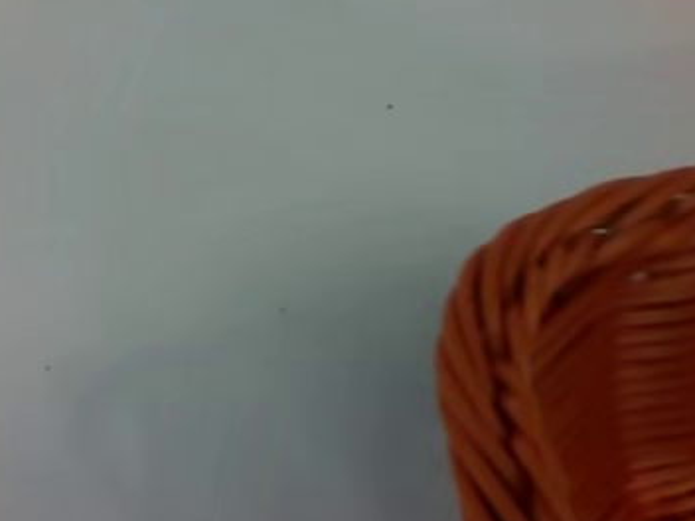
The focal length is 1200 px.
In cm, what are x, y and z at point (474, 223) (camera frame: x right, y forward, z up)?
(3.5, 33.4, 1.0)

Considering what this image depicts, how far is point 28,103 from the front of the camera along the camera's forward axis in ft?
1.172

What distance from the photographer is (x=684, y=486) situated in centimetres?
30.1

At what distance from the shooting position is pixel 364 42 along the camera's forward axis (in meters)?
0.368

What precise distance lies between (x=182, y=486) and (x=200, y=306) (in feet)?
0.165

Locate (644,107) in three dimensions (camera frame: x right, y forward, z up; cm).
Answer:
(8.6, 35.7, 4.5)

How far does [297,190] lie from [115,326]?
6.5 centimetres

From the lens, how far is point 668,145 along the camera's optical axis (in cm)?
35.0

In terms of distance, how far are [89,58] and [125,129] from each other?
3.1 centimetres

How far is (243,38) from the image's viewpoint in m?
0.370

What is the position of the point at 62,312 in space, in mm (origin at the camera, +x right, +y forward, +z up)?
(-76, 319, -14)

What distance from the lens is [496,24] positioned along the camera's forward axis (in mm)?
374

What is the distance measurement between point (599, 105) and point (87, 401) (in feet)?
0.558

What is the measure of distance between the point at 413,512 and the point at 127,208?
0.118 m

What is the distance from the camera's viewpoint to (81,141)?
349 mm

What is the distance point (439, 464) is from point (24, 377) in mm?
109

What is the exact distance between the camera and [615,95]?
35.9 cm

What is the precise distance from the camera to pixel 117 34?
0.371 meters
